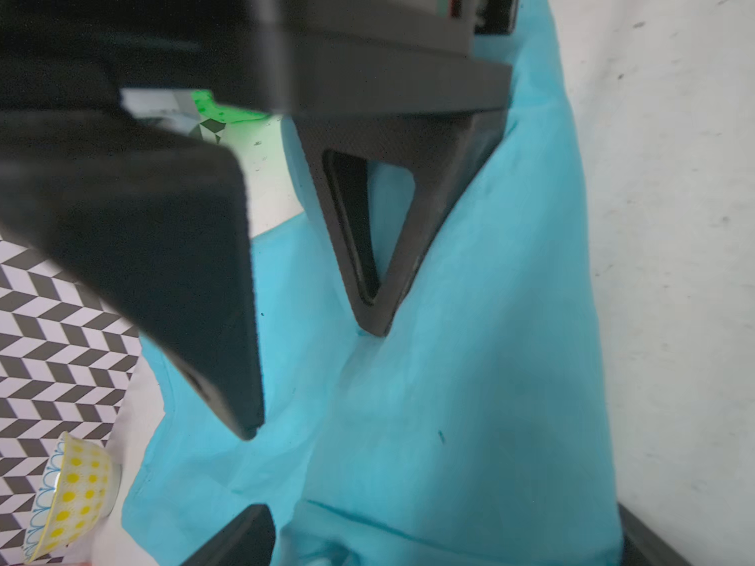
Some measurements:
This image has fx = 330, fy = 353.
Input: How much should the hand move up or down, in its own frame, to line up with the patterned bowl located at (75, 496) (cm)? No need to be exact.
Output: down 21
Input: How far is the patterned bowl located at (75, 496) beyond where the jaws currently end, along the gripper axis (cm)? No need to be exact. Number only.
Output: 16
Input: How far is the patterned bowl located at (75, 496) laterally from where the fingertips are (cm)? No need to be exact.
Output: left 33
